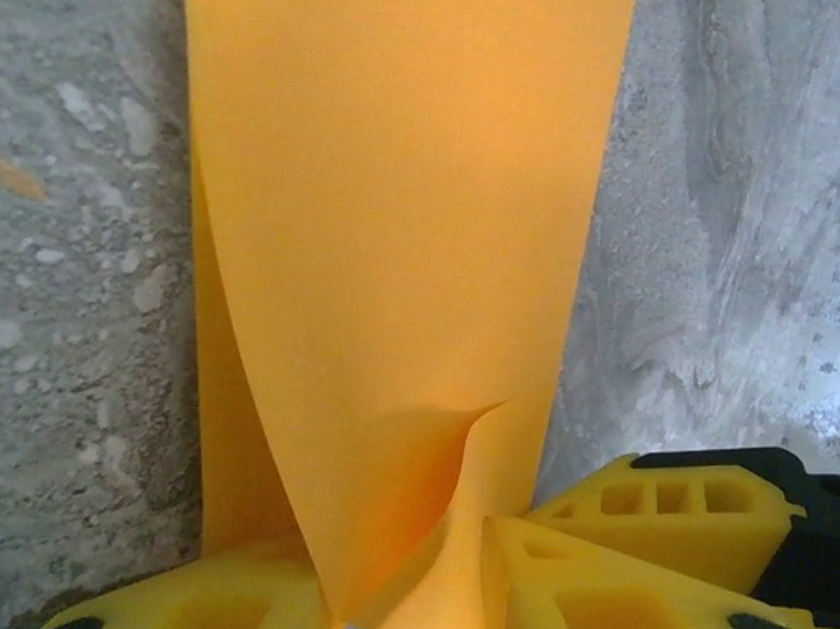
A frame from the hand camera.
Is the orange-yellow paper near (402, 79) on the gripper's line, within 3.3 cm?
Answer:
no
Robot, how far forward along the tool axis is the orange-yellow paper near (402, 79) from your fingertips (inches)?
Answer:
~1 in
